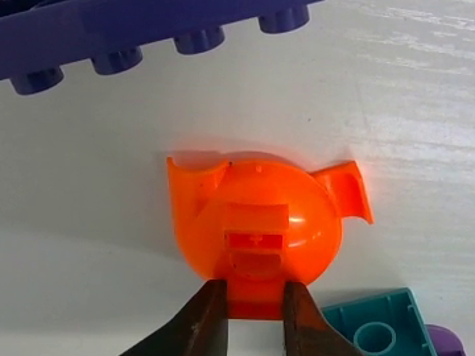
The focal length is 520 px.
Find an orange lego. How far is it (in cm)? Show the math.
Pixel: (257, 222)
Edges: (177, 238), (341, 238)
Apparent size = 341 − 177 = 164 px
Actual size ≈ 4.6 cm
Depth = focal length × actual size / apparent size = 520 × 4.6 / 164 = 14.6 cm
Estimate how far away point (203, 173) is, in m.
0.133
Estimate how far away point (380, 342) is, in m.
0.160
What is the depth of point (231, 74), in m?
0.125
